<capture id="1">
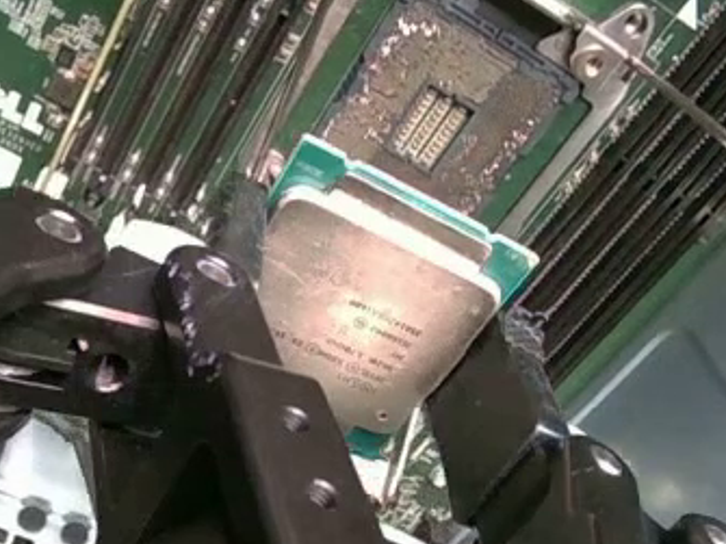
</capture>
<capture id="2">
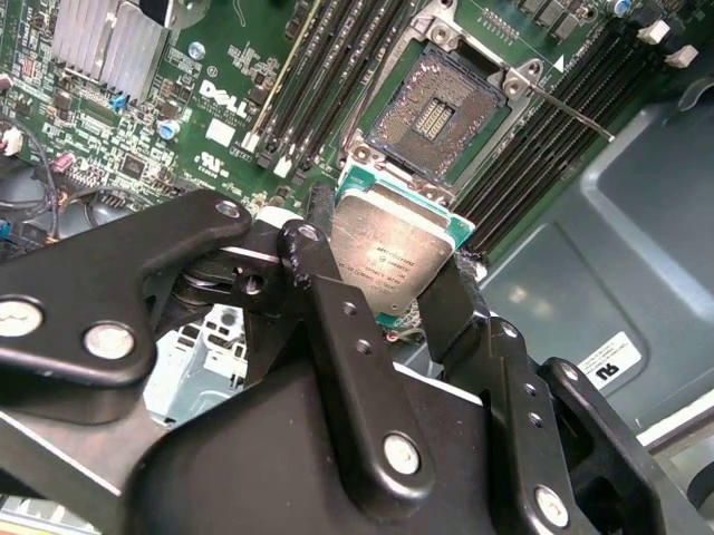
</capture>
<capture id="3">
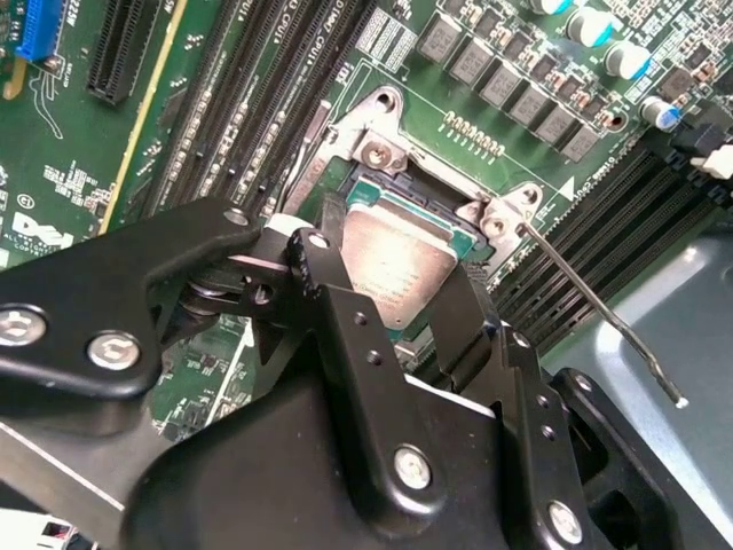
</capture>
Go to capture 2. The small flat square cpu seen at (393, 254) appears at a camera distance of 14.4 cm.
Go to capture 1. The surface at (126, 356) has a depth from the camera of 10.6 cm.
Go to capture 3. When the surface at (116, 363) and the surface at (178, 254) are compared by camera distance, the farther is the surface at (178, 254).
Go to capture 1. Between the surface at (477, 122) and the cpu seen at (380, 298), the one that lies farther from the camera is the surface at (477, 122).
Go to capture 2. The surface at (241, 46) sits 21.8 cm from the camera.
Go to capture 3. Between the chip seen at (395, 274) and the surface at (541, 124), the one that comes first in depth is the surface at (541, 124).
